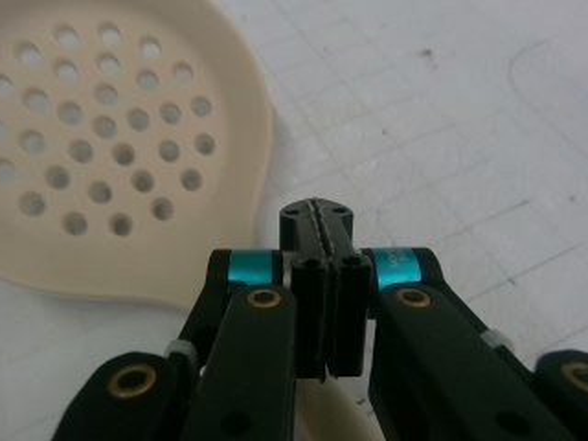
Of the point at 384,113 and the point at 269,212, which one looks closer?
the point at 269,212

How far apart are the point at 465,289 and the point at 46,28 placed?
0.143m

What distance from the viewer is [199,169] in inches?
4.18

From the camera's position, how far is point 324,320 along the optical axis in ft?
0.242

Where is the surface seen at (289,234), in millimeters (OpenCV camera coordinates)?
(-1, 3, 89)

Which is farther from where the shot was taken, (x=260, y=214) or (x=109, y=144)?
(x=260, y=214)

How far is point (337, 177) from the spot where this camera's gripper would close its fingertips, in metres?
0.037

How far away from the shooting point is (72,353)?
0.108m

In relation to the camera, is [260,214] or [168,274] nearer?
[168,274]

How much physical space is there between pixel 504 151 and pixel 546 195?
21 millimetres

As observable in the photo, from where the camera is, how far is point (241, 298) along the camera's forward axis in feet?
0.209

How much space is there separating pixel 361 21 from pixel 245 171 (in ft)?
0.404

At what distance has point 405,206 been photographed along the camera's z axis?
0.438 ft

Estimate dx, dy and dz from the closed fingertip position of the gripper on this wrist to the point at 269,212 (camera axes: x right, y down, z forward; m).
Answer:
(-0.011, -0.009, 0.020)

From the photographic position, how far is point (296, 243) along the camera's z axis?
83mm

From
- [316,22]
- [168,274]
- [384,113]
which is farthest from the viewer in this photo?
[316,22]

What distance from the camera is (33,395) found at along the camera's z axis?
4.02 inches

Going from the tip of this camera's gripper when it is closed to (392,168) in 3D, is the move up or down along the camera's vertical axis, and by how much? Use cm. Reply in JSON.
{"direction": "up", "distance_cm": 2.5}

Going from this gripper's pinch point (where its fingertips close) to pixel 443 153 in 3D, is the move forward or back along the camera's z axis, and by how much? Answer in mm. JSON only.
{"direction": "forward", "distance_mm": 33}

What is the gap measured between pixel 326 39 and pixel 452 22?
0.195 feet

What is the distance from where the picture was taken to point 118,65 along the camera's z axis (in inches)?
4.28

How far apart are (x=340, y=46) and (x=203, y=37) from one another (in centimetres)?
8.1

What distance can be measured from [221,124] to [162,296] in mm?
50

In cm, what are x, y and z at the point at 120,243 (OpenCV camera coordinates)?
(-4.4, 0.6, 9.8)

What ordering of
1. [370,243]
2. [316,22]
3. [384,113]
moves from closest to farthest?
[370,243] < [384,113] < [316,22]

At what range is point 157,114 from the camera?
0.345 ft

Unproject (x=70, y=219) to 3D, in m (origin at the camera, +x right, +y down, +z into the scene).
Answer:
(-0.055, 0.000, 0.096)
